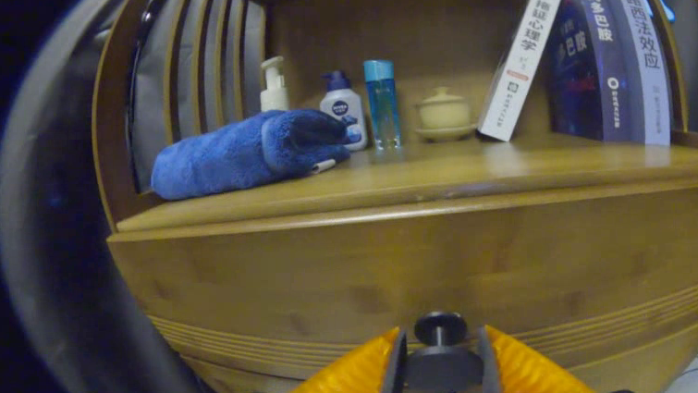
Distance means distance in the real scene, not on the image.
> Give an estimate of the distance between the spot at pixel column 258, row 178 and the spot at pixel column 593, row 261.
Roughly 23 cm.
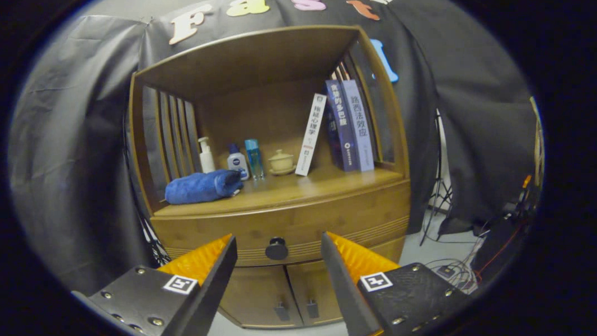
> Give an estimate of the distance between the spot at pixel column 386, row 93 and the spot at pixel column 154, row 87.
Roughly 59 cm.
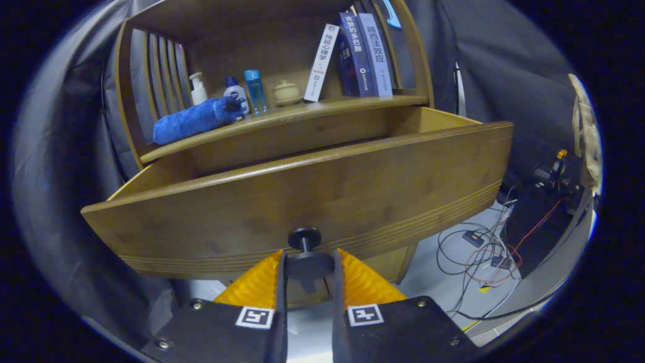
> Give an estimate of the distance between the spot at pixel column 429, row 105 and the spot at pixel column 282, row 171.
Roughly 32 cm.
